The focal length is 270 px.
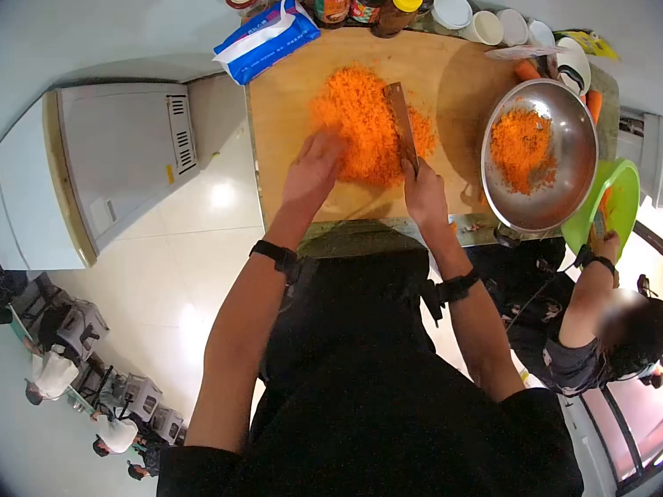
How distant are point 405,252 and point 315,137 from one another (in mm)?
343

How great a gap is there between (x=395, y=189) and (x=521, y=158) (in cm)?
34.2

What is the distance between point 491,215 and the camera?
0.602 m

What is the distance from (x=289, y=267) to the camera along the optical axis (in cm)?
39.2

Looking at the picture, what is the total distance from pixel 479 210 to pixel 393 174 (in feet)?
0.850

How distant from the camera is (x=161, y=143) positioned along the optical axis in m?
0.852

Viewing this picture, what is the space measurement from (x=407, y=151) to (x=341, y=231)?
0.241 meters

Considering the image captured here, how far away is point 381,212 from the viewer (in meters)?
0.593

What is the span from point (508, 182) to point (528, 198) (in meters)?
0.080

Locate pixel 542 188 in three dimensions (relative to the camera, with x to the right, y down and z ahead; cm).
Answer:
(55.4, -15.1, 53.0)

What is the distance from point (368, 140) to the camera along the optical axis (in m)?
0.480

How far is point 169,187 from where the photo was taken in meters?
0.921

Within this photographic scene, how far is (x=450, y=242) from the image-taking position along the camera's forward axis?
1.369ft

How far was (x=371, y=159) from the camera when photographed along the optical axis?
49.8 centimetres

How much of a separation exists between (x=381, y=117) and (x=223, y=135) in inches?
39.14

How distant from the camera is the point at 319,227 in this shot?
61.3 centimetres

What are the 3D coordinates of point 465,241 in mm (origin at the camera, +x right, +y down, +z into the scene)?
(366, -16, 669)

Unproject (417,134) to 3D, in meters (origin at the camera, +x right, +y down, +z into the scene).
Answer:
(0.172, -0.227, 0.485)
